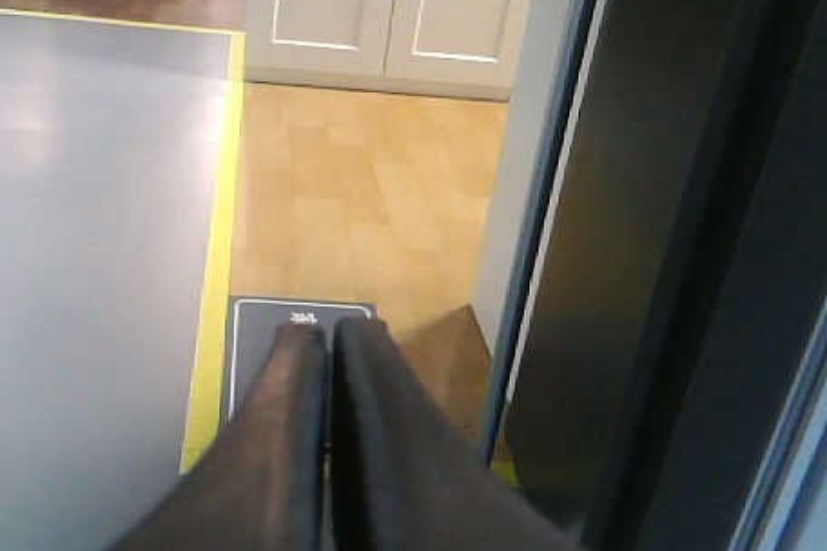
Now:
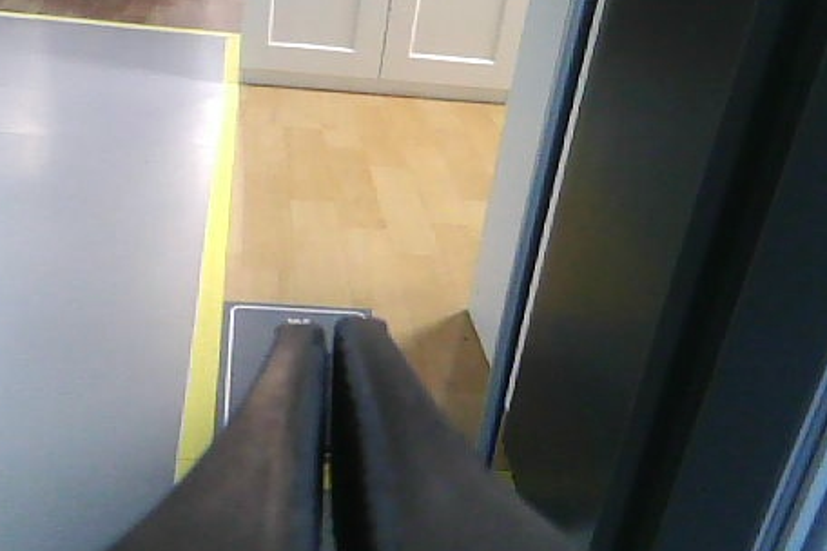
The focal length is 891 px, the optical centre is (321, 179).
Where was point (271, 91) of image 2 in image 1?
[276, 89]
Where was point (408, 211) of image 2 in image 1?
[412, 207]
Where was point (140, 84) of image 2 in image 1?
[145, 81]
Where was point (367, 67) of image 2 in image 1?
[371, 65]
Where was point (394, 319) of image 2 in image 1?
[396, 315]
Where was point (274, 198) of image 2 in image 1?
[279, 194]
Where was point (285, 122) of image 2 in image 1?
[289, 119]
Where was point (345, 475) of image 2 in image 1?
on the gripper
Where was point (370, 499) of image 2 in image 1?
on the gripper
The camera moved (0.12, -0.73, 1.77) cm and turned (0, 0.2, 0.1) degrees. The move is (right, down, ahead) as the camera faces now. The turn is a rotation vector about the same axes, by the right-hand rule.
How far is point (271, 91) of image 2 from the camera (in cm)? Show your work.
In image 1: (276, 89)
Lens distortion: small
With the camera's turn undone = (276, 89) rotated by (0, -0.2, -0.1) degrees = (273, 89)
Parallax in x = 273 - 271 = 2 px, too small to triangulate
Depth ≈ 291.8 cm
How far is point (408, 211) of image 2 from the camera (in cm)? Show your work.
In image 1: (412, 207)
Lens distortion: small
With the camera's turn undone = (412, 207) rotated by (0, -0.2, -0.1) degrees = (409, 207)
Parallax in y = 207 - 211 = -4 px, too small to triangulate
Depth ≈ 222.8 cm
